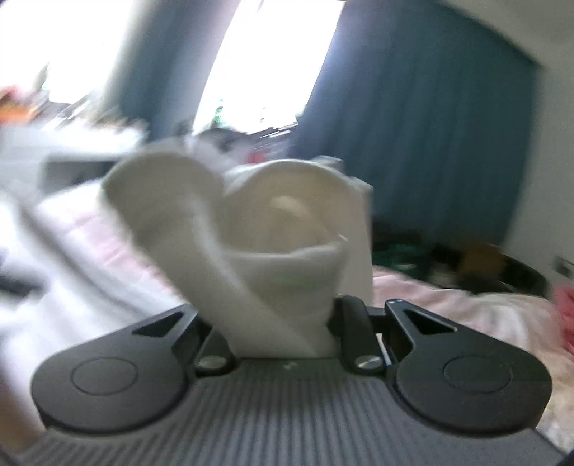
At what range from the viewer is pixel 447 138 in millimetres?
1516

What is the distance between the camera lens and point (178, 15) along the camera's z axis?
4.782ft

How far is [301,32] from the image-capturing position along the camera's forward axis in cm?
155.4

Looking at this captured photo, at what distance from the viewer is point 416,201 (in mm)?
1622

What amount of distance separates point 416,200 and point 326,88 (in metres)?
0.931

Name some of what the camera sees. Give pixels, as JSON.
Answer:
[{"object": "garment", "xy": [283, 251]}]

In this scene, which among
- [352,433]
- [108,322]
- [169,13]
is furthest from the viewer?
[169,13]

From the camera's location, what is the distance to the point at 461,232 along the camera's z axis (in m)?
1.647

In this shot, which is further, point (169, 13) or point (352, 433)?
point (169, 13)

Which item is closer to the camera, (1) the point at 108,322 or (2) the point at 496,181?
(1) the point at 108,322

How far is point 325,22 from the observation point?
4.605 ft

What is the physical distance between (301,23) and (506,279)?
2.265 m

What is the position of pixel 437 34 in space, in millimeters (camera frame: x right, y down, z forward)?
(1045, -1378, 1320)

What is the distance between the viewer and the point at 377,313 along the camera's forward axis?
0.282 feet

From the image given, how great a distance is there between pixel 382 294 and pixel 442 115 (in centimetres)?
158.0

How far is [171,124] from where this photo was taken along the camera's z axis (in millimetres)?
1734

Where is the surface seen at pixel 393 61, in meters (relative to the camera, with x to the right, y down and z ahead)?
(0.671, -1.086, 1.412)

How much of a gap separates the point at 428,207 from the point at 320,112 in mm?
951
